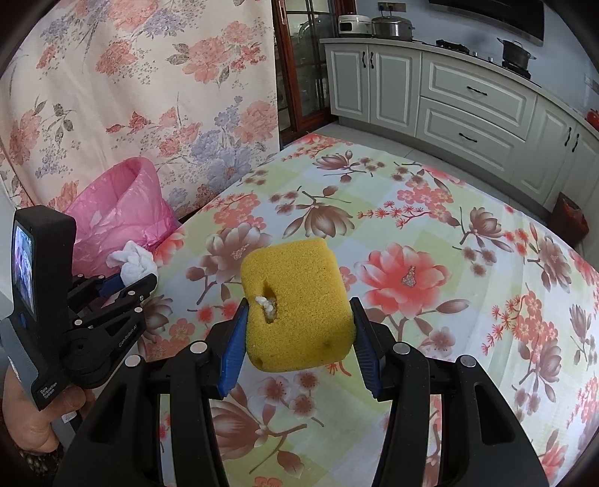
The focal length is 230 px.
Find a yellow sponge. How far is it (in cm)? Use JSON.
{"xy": [296, 300], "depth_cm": 10.9}
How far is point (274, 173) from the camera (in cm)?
31.0
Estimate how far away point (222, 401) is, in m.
0.140
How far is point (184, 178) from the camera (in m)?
0.460
